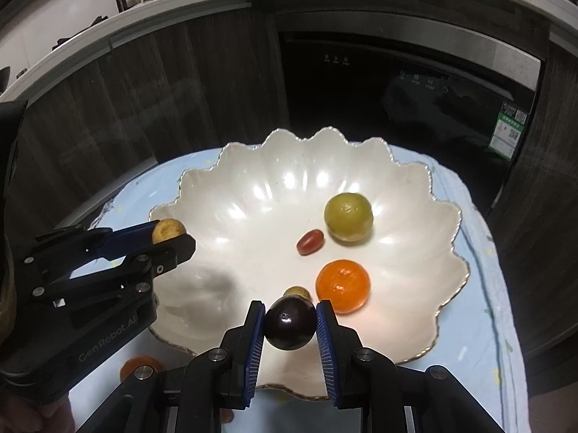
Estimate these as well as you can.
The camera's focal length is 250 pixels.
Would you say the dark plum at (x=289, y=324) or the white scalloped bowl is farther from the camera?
It would be the white scalloped bowl.
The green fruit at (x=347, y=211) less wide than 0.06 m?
yes
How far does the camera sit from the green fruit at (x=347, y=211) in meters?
Looks like 0.219 m.
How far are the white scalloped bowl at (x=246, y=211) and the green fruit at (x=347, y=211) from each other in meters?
Best guess: 0.125 m.
